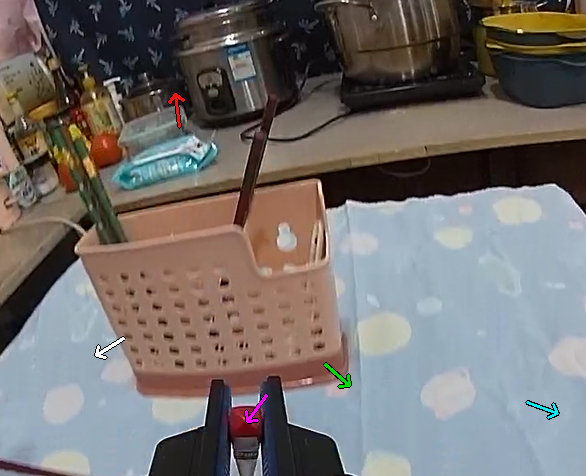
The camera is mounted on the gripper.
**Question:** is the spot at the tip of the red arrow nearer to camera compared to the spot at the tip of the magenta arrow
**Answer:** No

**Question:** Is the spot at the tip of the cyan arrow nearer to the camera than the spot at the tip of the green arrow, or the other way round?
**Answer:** spot at the tip of the cyan arrow

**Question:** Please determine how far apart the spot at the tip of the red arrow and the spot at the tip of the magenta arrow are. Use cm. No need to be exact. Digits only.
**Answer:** 122

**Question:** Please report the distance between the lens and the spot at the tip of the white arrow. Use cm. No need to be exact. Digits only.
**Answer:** 46

